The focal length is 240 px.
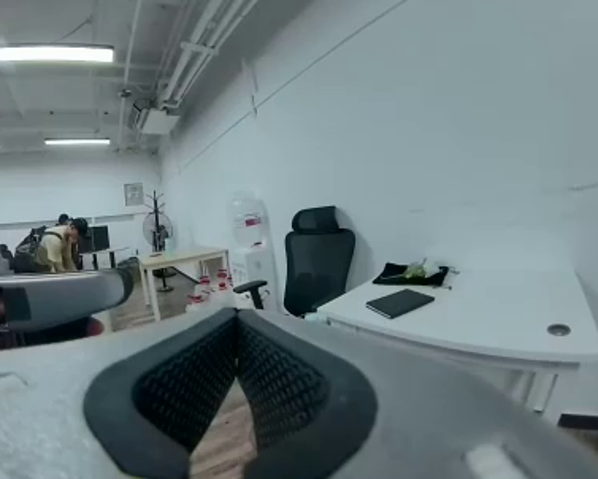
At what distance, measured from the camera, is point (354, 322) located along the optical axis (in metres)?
0.883

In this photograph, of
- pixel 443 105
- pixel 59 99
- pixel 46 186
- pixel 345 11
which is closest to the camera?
pixel 443 105

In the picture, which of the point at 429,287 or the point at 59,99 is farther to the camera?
the point at 59,99

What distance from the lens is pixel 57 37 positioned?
1.247m

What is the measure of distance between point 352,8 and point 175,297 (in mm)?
4022

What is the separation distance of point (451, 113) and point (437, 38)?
38.3 cm

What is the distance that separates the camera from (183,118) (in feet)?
11.307

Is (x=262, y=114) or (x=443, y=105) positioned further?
(x=262, y=114)

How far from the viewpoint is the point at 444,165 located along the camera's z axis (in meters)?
1.078

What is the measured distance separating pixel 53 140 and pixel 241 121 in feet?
11.737

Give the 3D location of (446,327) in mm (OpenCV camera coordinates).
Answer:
(451, 274, 710)

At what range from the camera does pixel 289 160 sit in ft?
6.018

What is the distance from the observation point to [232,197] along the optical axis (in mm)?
2131

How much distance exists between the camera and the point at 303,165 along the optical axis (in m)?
1.742

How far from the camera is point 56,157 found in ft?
10.764

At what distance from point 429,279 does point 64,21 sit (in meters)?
3.958

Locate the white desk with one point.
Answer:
(498, 327)

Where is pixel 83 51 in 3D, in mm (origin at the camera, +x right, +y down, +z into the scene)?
(-1846, -1632, 1142)
